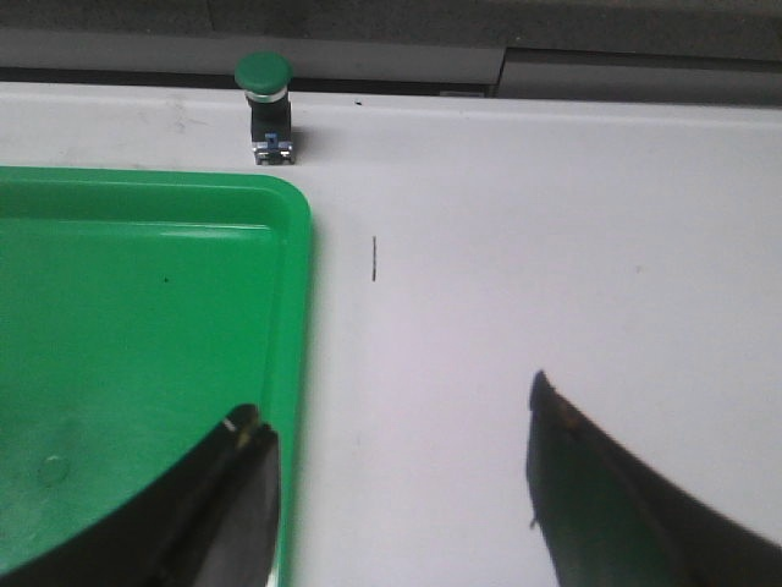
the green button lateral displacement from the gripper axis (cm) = 8.8 to the left
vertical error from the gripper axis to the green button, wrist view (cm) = 5.8 up
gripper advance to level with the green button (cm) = 33.0
